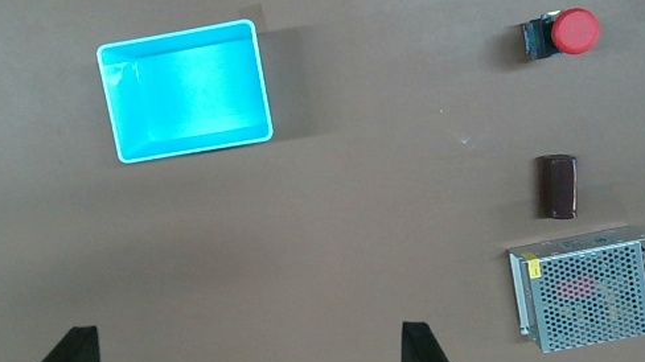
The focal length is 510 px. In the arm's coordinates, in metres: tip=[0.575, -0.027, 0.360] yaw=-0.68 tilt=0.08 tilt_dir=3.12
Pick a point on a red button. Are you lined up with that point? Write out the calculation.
Red button: at (576, 28)
Going straight down, the gripper lands at: (297, 155)
Gap right in the picture ≈ 0.242 m
Gap up in the picture ≈ 0.119 m
Picture right, in the arm's axes = (cos(yaw), sin(yaw)) = (cos(-0.68), sin(-0.68)) = (0.778, -0.629)
Picture up, in the arm's axes = (-sin(yaw), cos(yaw)) = (0.629, 0.778)
Move = gap right × picture right + gap up × picture up = 0.242 × (0.778, -0.629) + 0.119 × (0.629, 0.778) = (0.263, -0.060) m
Target = tip + move = (0.575, -0.027) + (0.263, -0.060) = (0.838, -0.087) m
Length of the move = √(0.263² + (-0.060)²) = 0.270 m
Lined up (within 0.02 m)? 0.270 ≥ 0.02, so no
